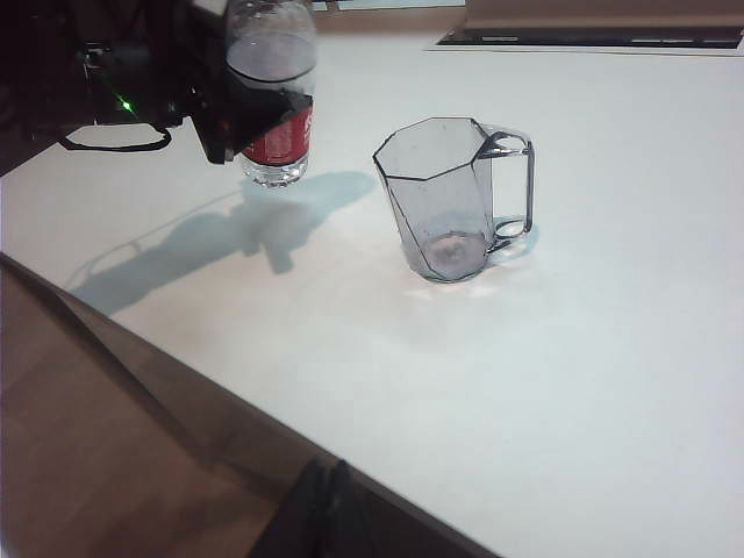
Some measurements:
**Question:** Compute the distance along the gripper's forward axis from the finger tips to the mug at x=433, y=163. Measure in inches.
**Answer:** about 12.8 inches

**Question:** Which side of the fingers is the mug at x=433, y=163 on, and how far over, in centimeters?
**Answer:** 4.3 centimeters to the right

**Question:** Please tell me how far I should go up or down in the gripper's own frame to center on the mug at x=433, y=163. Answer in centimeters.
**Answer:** 5.4 centimeters down

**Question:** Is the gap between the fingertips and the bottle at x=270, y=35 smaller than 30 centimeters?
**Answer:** no

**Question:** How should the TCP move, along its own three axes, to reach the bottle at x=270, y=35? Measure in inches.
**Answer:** 2.9 inches to the left, then 1.2 inches up, then 13.6 inches forward

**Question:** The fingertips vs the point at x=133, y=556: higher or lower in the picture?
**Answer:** higher

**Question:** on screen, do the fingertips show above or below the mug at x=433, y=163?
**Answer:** below

